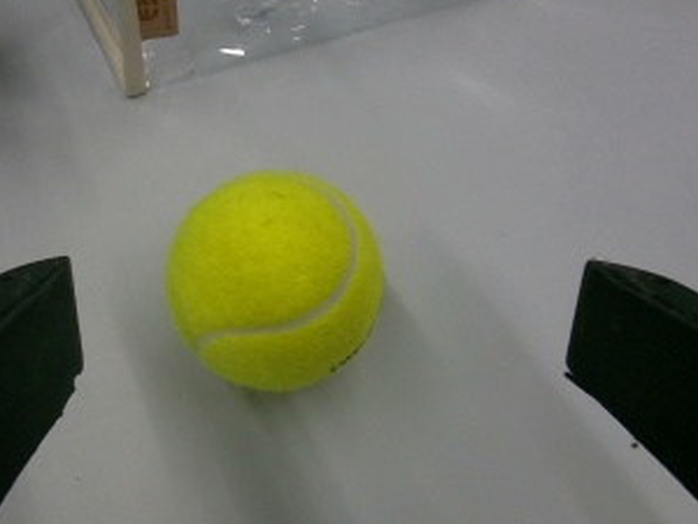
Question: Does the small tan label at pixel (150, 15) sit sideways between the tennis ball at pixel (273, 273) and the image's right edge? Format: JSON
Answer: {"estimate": "no"}

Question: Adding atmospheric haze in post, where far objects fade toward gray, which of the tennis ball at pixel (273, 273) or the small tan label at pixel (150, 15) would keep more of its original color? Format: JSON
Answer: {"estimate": "the tennis ball"}

